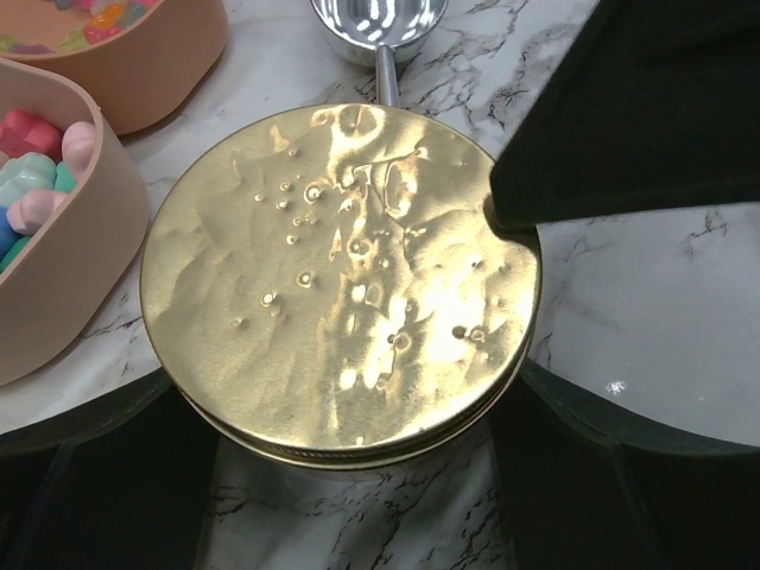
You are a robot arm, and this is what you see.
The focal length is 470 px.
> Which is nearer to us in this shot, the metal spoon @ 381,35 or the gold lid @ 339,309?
gold lid
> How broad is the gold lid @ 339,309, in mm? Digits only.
70
